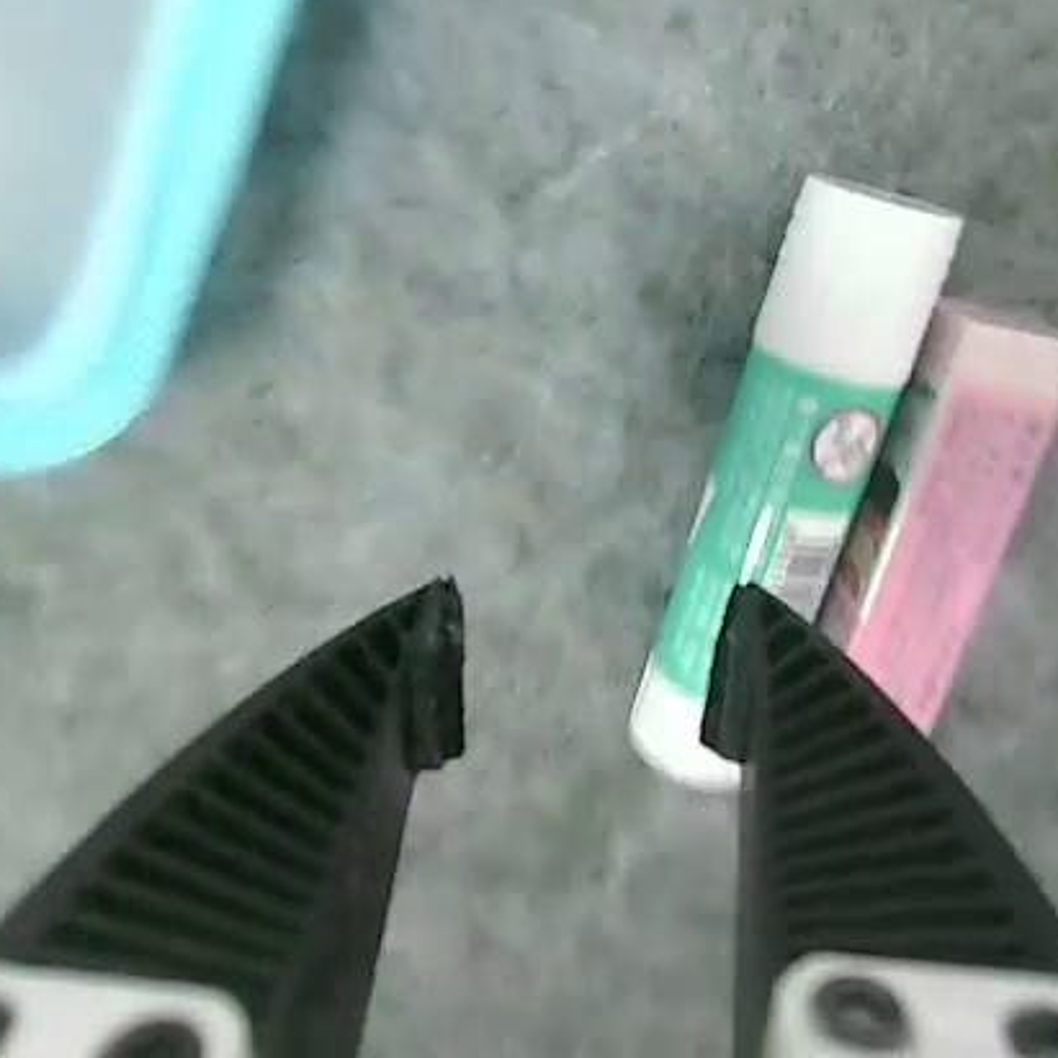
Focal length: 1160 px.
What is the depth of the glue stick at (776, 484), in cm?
14.5
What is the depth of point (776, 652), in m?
0.119
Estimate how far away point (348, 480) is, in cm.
16.6
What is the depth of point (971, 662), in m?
0.177
